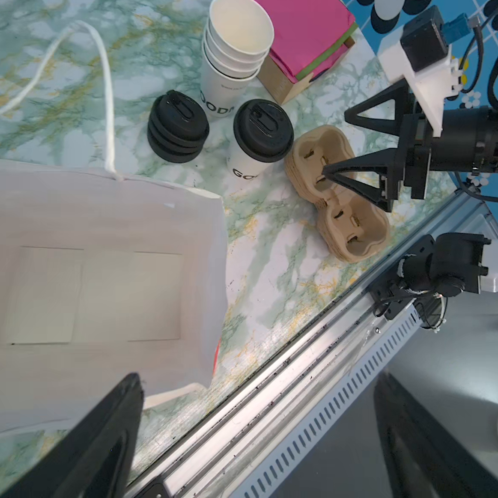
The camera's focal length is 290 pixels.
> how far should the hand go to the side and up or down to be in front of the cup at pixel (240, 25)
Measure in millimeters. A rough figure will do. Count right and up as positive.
-16, 132
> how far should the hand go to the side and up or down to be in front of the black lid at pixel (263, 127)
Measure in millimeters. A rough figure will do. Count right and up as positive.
14, 20
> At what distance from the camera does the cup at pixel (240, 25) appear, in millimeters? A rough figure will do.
371
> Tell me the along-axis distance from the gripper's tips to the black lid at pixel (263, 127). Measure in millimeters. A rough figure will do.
339
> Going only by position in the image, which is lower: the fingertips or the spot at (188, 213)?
the fingertips
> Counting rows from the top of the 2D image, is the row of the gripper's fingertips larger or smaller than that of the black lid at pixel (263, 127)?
larger
